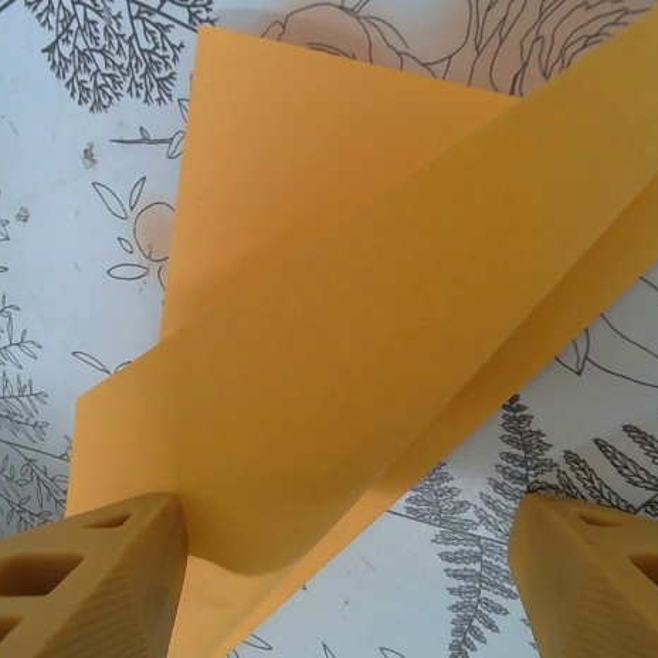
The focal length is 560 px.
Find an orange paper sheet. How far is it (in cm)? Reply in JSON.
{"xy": [396, 240], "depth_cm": 7.6}
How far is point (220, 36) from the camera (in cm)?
9.1
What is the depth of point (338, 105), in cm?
8.4
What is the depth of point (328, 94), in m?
0.084
